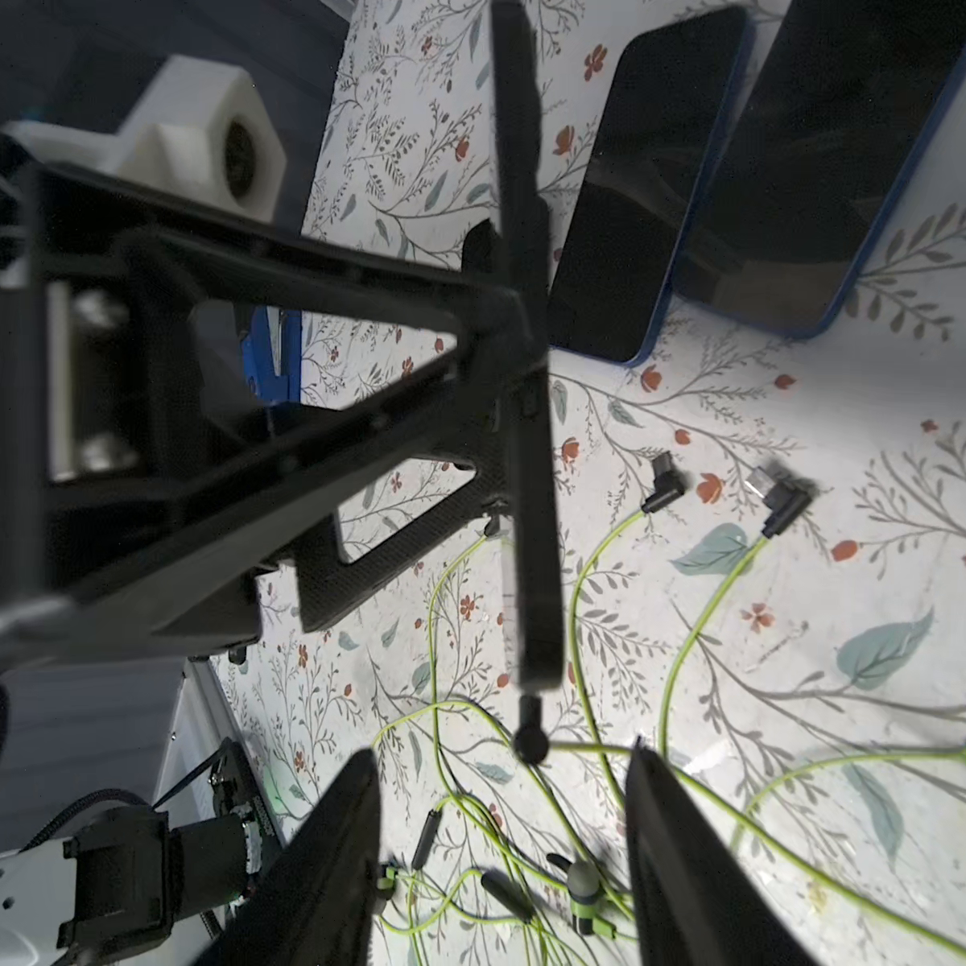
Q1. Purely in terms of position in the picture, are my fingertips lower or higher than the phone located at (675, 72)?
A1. In the picture, the fingertips appear lower than the phone located at (675, 72).

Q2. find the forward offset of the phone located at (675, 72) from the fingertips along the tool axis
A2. Close to 9.3 in.

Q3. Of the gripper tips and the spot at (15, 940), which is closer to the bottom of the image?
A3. The spot at (15, 940) is closer to the bottom edge than the gripper tips.

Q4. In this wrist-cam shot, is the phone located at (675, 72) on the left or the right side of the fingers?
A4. From what I can see, right.

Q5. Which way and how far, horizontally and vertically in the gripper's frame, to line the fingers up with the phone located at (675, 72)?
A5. Shift 2.9 in right and 5.2 in up.

